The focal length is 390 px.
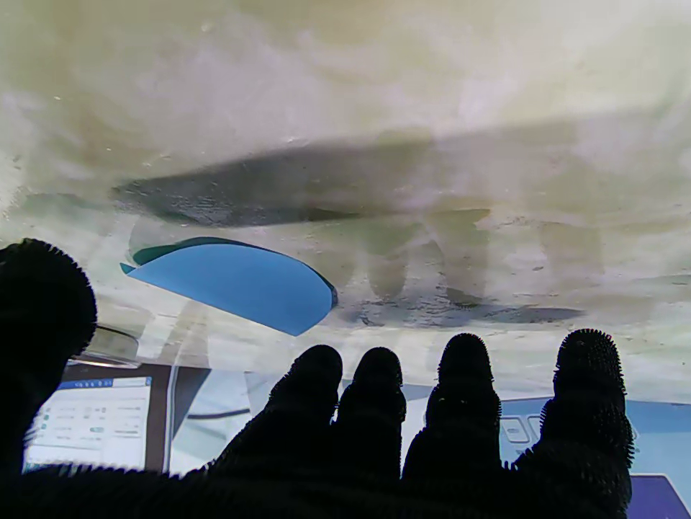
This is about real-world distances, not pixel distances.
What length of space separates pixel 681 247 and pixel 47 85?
14.2 centimetres

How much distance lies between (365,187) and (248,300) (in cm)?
8.9

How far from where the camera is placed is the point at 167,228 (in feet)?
0.39

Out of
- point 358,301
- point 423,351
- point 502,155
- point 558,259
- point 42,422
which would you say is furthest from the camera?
point 42,422

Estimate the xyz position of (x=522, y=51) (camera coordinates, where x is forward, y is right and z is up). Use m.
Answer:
(0.054, 0.025, 0.029)

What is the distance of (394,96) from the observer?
0.210 feet

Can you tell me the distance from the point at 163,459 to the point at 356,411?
59.6 cm

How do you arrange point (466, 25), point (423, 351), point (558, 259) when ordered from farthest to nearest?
point (423, 351)
point (558, 259)
point (466, 25)

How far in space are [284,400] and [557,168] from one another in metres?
0.09

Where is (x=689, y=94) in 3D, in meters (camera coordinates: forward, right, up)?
(0.057, 0.051, 0.024)

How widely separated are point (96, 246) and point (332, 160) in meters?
0.10

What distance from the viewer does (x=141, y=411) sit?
63.2 cm

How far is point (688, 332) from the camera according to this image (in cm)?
14.9

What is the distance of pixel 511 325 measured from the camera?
0.547ft

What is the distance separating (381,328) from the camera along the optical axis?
19.3 cm

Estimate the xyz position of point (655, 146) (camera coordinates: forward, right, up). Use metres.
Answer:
(0.067, 0.054, 0.020)

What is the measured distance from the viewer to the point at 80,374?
0.70 m

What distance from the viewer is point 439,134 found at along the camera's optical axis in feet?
0.23

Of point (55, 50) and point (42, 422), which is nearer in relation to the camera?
point (55, 50)

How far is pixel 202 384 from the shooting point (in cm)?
61.4

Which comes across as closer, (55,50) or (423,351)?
(55,50)

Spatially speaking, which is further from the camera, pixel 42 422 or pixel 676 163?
pixel 42 422

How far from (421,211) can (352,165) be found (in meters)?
0.02
